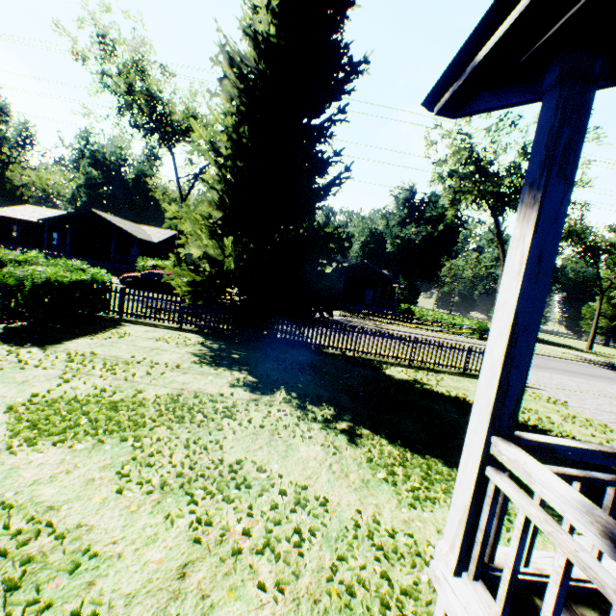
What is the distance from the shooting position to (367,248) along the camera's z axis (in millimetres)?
55688

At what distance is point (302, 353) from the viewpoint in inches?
483

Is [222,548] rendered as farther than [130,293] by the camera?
No

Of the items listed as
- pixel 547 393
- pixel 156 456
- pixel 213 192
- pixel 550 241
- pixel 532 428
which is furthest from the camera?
pixel 547 393

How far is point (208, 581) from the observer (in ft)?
9.27

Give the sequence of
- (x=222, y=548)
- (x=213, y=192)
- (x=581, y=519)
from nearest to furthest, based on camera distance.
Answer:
(x=581, y=519) → (x=222, y=548) → (x=213, y=192)

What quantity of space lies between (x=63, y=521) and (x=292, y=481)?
2.60m

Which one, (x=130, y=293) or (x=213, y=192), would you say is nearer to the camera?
(x=213, y=192)

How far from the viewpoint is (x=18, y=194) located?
2815 inches

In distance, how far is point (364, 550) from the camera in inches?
136

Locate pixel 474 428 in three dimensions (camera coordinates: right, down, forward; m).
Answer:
(1.15, 0.84, 2.14)

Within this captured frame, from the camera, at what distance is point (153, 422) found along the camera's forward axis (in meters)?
5.35

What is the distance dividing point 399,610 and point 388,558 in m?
0.51

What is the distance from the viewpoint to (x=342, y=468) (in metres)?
4.96

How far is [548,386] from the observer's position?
1417 cm

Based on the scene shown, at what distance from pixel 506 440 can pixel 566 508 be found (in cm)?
54

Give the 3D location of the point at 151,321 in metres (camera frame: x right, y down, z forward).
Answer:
(-6.67, 0.60, 13.13)

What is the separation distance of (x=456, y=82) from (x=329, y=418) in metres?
5.99

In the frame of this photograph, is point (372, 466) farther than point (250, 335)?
No

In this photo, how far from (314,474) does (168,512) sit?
2078mm

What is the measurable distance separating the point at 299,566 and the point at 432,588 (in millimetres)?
1375

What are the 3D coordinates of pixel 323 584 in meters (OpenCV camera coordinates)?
(0.15, 2.68, 2.98)

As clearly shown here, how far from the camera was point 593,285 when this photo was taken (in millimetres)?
77438
